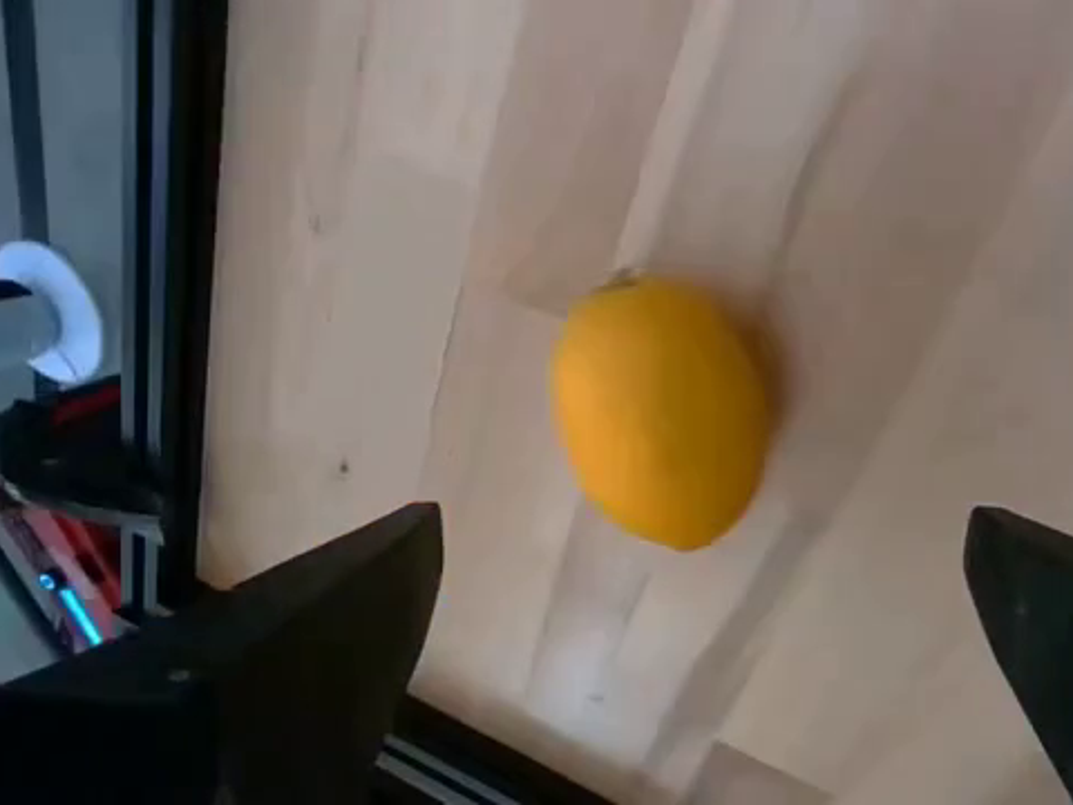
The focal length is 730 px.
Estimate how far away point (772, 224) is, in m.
0.206
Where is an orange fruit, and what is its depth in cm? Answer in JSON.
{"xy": [660, 408], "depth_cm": 18.9}
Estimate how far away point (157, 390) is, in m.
0.286
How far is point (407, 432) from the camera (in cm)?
27.1
